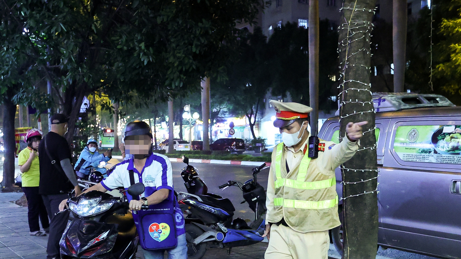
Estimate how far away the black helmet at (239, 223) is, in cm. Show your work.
Endpoints: (230, 227), (249, 227)
Real size: about 27.5 cm
Apparent size = 249 - 230 = 19 px
Focal length: about 530 px
Depth = focal length * real size / apparent size = 530 * 27.5 / 19 = 767.1 cm
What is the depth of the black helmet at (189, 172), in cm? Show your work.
Endpoints: (182, 178), (196, 168)
Real size: about 25.7 cm
Apparent size = sqrt((196 - 182)^2 + (178 - 168)^2) = 17 px
Depth = focal length * real size / apparent size = 530 * 25.7 / 17 = 801.2 cm
